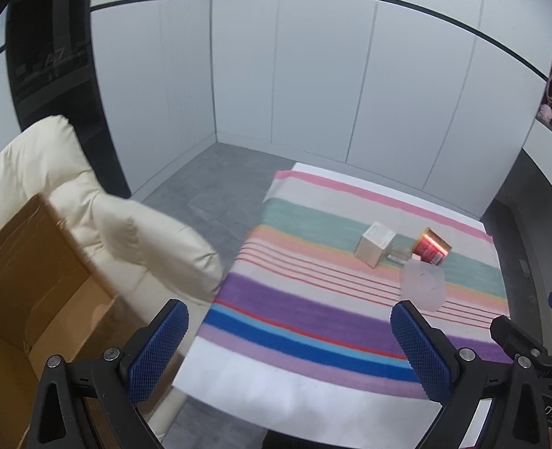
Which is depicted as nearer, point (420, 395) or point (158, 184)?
point (420, 395)

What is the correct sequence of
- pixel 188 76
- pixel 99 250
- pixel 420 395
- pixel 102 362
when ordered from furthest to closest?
pixel 188 76
pixel 99 250
pixel 420 395
pixel 102 362

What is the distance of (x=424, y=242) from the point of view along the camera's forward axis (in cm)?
36.6

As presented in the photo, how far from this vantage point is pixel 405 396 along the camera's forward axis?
23.2cm

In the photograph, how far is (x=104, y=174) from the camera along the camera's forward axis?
88.5 cm

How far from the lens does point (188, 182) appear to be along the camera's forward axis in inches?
50.76

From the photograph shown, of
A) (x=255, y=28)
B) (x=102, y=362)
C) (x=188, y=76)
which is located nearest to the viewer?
(x=102, y=362)

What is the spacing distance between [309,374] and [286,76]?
128.9cm

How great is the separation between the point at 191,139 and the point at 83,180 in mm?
1078

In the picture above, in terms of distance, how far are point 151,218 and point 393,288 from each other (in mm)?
406

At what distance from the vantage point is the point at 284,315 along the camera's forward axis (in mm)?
324

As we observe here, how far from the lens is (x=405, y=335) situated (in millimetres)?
82

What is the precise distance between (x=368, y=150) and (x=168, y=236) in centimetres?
115.6

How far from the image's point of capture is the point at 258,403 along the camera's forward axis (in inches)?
9.34

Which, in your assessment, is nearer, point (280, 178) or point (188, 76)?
point (280, 178)

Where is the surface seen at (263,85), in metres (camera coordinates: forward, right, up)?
(1.195, -0.080, 0.781)

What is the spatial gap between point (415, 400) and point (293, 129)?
4.416ft

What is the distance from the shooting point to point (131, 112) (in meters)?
0.89

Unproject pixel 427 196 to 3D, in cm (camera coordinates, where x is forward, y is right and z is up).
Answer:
(118.4, 86.5, 16.8)

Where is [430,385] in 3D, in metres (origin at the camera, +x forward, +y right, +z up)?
(0.057, 0.053, -0.055)

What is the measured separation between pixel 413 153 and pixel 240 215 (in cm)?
93.7

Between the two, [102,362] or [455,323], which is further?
[455,323]

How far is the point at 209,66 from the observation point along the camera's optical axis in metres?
1.21
